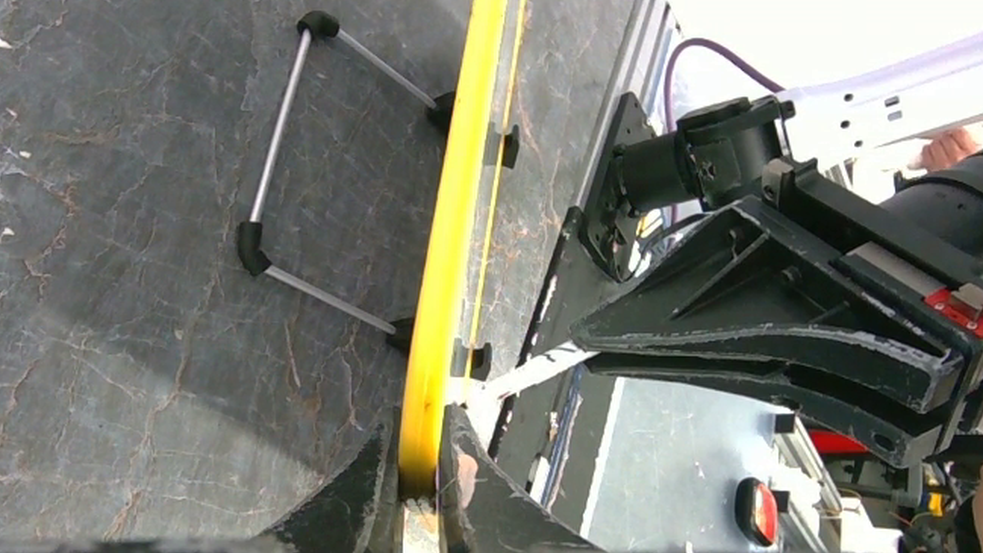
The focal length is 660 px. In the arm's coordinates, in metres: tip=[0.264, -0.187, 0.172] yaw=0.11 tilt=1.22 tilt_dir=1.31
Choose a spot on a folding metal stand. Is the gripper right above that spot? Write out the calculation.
Folding metal stand: at (317, 26)
Spot straight below the gripper: (140, 442)
Offset right in the picture ≈ 0.074 m
Offset up in the picture ≈ 0.222 m
Picture right, in the arm's axes = (cos(yaw), sin(yaw)) = (cos(0.11), sin(0.11)) = (0.994, 0.110)
Picture up, in the arm's axes = (-sin(yaw), cos(yaw)) = (-0.110, 0.994)
Move = offset right * picture right + offset up * picture up = 0.074 * (0.994, 0.110) + 0.222 * (-0.110, 0.994) = (0.049, 0.229) m
Target = tip + move = (0.264, -0.187) + (0.049, 0.229) = (0.313, 0.042) m
Distance to move = sqrt(0.049^2 + 0.229^2) = 0.234 m
Lined up (within 0.02 m)? 0.234 >= 0.02, so no
